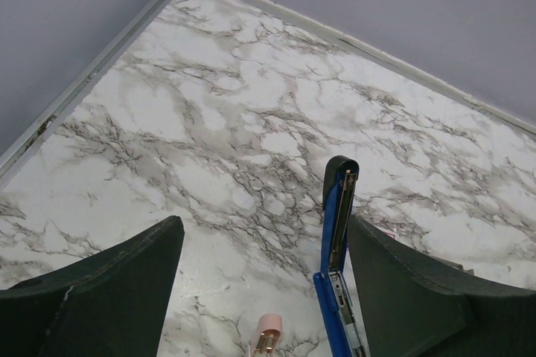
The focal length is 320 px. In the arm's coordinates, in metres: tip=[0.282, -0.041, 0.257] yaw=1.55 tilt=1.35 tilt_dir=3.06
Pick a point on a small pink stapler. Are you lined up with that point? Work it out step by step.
Small pink stapler: at (264, 341)
Going straight down, the gripper lands at: (220, 295)
Gap right in the picture: about 0.041 m
Gap up in the picture: about -0.047 m
Picture right, in the arm's axes = (cos(yaw), sin(yaw)) = (cos(1.55), sin(1.55)) = (0.021, 1.000)
Picture up, in the arm's axes = (-sin(yaw), cos(yaw)) = (-1.000, 0.021)
Move = gap right * picture right + gap up * picture up = 0.041 * (0.021, 1.000) + (-0.047) * (-1.000, 0.021) = (0.048, 0.040) m
Goal = tip + move = (0.282, -0.041) + (0.048, 0.040) = (0.330, -0.001) m
Length of the move = sqrt(0.048^2 + 0.040^2) = 0.062 m
Lined up (within 0.02 m)? 0.062 >= 0.02, so no
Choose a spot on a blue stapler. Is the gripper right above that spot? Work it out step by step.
Blue stapler: at (341, 169)
Going straight down, the gripper lands at: (220, 295)
Gap right in the picture: about 0.098 m
Gap up in the picture: about 0.102 m
Picture right, in the arm's axes = (cos(yaw), sin(yaw)) = (cos(1.55), sin(1.55)) = (0.021, 1.000)
Picture up, in the arm's axes = (-sin(yaw), cos(yaw)) = (-1.000, 0.021)
Move = gap right * picture right + gap up * picture up = 0.098 * (0.021, 1.000) + 0.102 * (-1.000, 0.021) = (-0.100, 0.100) m
Goal = tip + move = (0.282, -0.041) + (-0.100, 0.100) = (0.182, 0.059) m
Length of the move = sqrt((-0.100)^2 + 0.100^2) = 0.141 m
Lined up (within 0.02 m)? 0.141 >= 0.02, so no
